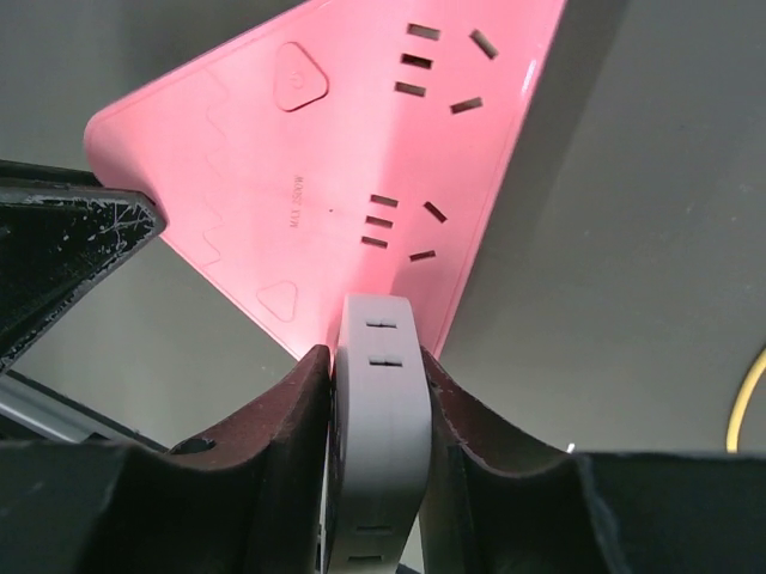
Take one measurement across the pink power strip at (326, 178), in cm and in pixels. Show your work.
True size ≈ 11.8 cm
Endpoints: (98, 178), (502, 178)
Size in the image = 502 − 98 = 404 px
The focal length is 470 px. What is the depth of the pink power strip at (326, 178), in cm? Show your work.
Depth = focal length × true size ÷ size in the image = 470 × 11.8 ÷ 404 = 13.7 cm
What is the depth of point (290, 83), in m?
0.121
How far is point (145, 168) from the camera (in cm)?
13.6
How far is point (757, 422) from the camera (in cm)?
15.6
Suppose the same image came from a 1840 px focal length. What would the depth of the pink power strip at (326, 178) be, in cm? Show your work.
Depth = focal length × true size ÷ size in the image = 1840 × 11.8 ÷ 404 = 53.7 cm
